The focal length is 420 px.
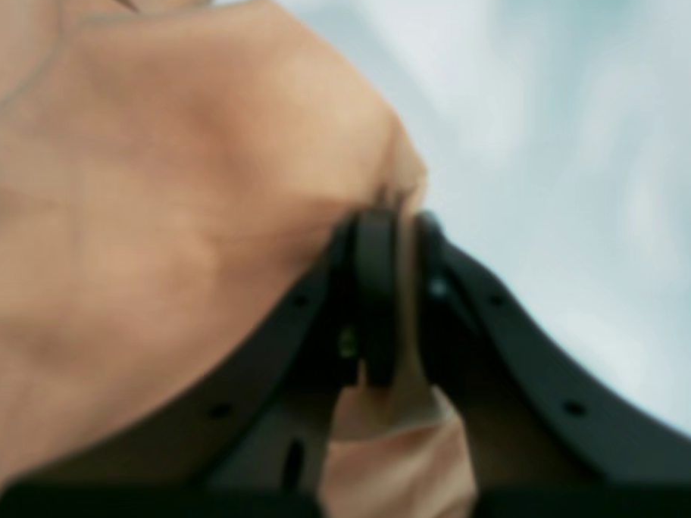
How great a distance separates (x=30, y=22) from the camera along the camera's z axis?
15.7cm

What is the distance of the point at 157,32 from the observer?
0.435ft

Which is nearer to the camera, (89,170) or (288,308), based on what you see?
(288,308)

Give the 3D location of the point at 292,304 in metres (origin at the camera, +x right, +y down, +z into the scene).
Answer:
(-0.010, 0.009, 0.085)

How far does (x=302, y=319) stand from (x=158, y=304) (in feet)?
0.28

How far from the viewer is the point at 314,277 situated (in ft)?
0.30

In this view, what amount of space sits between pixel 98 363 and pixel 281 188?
0.287 ft

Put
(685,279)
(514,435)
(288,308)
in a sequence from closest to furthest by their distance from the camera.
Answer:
(514,435) → (288,308) → (685,279)

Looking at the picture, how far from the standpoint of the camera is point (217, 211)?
141 millimetres

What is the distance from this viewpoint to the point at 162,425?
5.9cm

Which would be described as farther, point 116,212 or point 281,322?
point 116,212

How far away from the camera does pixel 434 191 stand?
138 mm

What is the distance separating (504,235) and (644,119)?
0.06 meters

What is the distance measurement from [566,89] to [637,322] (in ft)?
0.26

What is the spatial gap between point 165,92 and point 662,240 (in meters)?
0.16

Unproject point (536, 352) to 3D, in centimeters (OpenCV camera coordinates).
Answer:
(3.2, 1.6, 6.5)

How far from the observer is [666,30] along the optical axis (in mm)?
123

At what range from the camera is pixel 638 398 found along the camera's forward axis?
12.2cm

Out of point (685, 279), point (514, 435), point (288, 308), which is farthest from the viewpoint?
point (685, 279)

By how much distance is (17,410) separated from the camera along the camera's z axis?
0.16 m

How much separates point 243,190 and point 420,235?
0.07 meters

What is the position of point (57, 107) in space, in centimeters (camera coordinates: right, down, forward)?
(-9.1, -4.9, 14.5)
